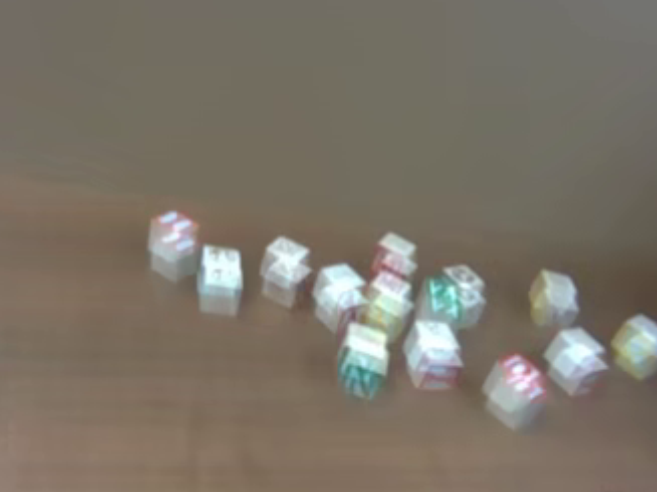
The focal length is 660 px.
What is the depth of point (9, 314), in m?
0.469
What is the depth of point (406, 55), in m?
0.602
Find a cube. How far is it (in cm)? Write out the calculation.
Pixel: (575, 352)
Endpoints: (553, 343), (596, 379)
Size in the image = sqrt((596 - 553)^2 + (379 - 343)^2) = 56 px
Physical size ≈ 4.6 cm
Depth = focal length * physical size / size in the image = 660 * 4.6 / 56 = 54.2 cm
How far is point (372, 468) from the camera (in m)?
0.431
